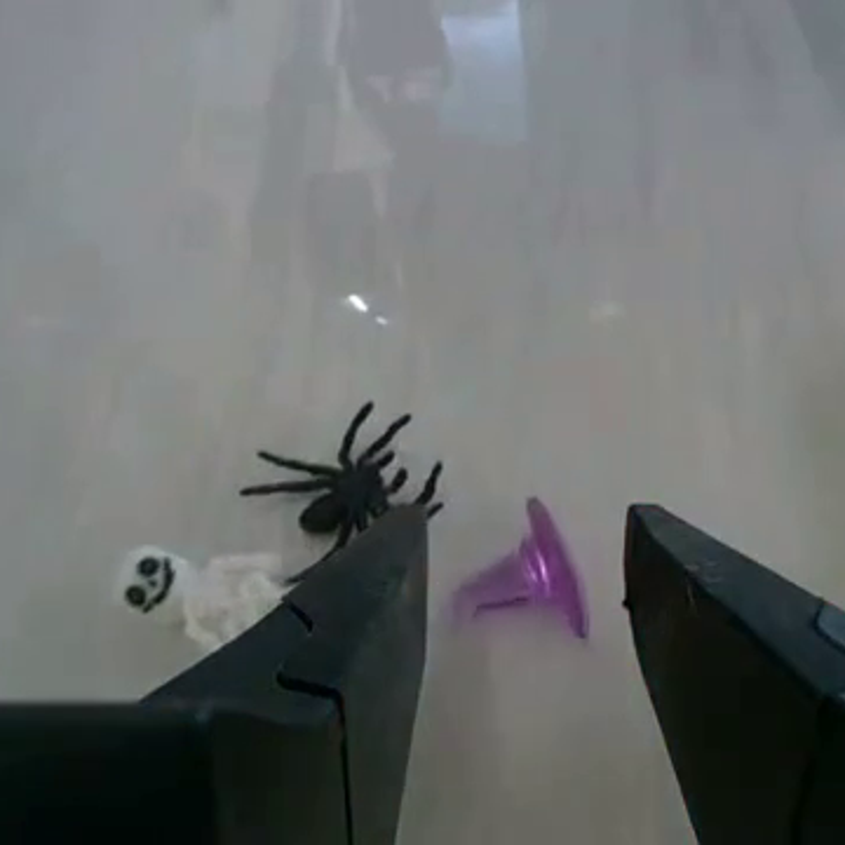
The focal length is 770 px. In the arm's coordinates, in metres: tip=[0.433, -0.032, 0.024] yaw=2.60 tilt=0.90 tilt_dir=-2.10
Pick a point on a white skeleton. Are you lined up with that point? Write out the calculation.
White skeleton: at (212, 599)
Going straight down, the gripper lands at: (536, 604)
Gap right in the image ≈ -0.052 m
Gap up in the image ≈ -0.002 m
Image right, in the arm's axes = (cos(yaw), sin(yaw)) = (cos(2.60), sin(2.60)) = (-0.857, 0.516)
Image up, in the arm's axes = (-sin(yaw), cos(yaw)) = (-0.516, -0.857)
Move = gap right * image right + gap up * image up = -0.052 * (-0.857, 0.516) + (-0.002) * (-0.516, -0.857) = (0.046, -0.025) m
Goal = tip + move = (0.433, -0.032) + (0.046, -0.025) = (0.479, -0.057) m
Distance to move = sqrt(0.046^2 + (-0.025)^2) = 0.052 m
Lined up (within 0.02 m)? 0.052 >= 0.02, so no
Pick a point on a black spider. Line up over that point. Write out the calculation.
Black spider: at (353, 503)
Going straight down, the gripper lands at: (536, 604)
Gap right in the image ≈ -0.032 m
Gap up in the image ≈ 0.017 m
Image right, in the arm's axes = (cos(yaw), sin(yaw)) = (cos(2.60), sin(2.60)) = (-0.857, 0.516)
Image up, in the arm's axes = (-sin(yaw), cos(yaw)) = (-0.516, -0.857)
Move = gap right * image right + gap up * image up = -0.032 * (-0.857, 0.516) + 0.017 * (-0.516, -0.857) = (0.019, -0.031) m
Goal = tip + move = (0.433, -0.032) + (0.019, -0.031) = (0.452, -0.063) m
Distance to move = sqrt(0.019^2 + (-0.031)^2) = 0.036 m
Lined up to begin with (within 0.02 m)? 0.036 >= 0.02, so no
